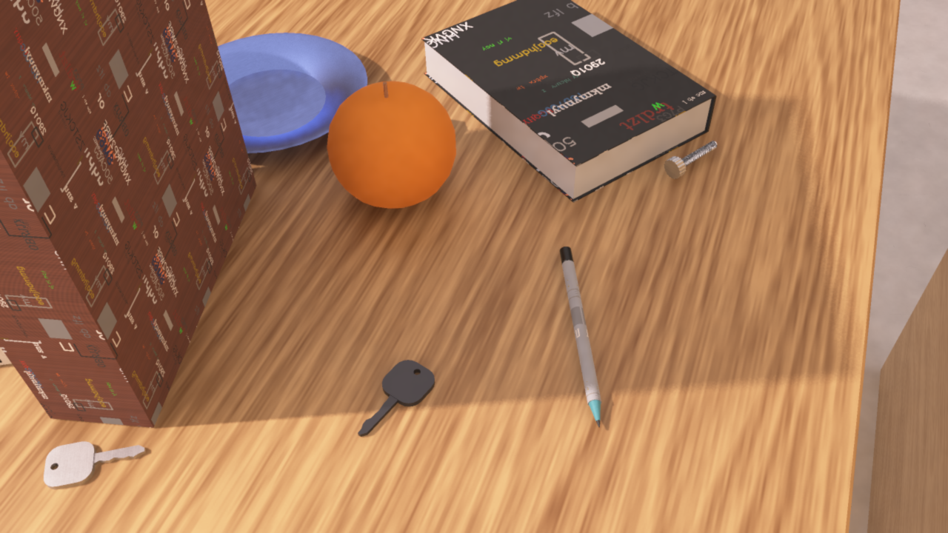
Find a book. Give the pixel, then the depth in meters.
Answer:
(567, 92), 0.600 meters

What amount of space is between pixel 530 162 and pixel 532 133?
26 millimetres

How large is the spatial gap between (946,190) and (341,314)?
140.6 centimetres

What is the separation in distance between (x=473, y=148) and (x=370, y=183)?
11.0 cm

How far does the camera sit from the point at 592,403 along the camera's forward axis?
0.456 metres

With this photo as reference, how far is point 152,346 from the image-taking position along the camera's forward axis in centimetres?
45.0

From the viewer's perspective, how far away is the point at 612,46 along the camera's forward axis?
2.089 ft

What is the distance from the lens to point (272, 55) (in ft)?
2.225

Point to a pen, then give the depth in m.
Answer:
[581, 333], 0.487 m

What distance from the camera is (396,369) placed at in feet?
1.566

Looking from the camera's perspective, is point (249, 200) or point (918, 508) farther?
point (918, 508)

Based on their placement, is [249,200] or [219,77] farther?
[249,200]

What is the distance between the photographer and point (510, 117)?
0.593 metres

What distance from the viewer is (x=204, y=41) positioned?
1.600 ft

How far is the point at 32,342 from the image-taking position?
0.411 metres

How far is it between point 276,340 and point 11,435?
0.146 m

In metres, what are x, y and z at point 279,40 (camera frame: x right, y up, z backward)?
(-0.155, 0.180, -0.684)

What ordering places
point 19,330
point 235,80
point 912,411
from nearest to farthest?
point 19,330 < point 235,80 < point 912,411

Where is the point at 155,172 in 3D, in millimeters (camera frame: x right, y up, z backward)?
(-163, 48, -440)
